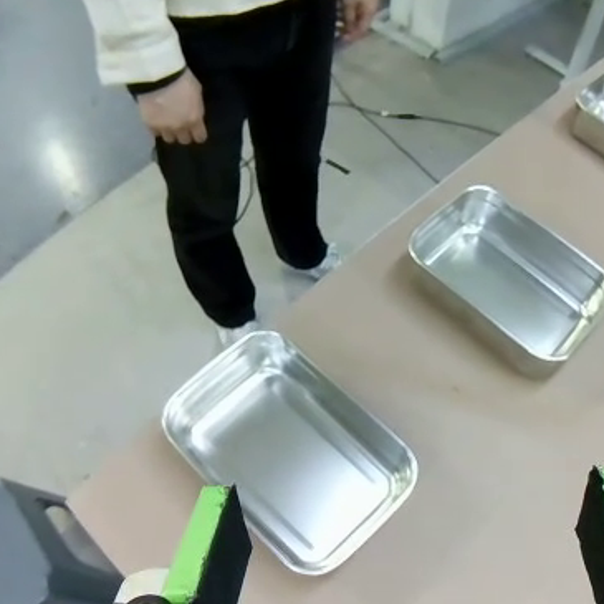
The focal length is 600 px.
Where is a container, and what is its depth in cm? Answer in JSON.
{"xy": [502, 272], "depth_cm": 60.3}
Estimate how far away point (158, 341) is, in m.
1.558
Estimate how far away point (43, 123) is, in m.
1.930
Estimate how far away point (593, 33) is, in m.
1.345
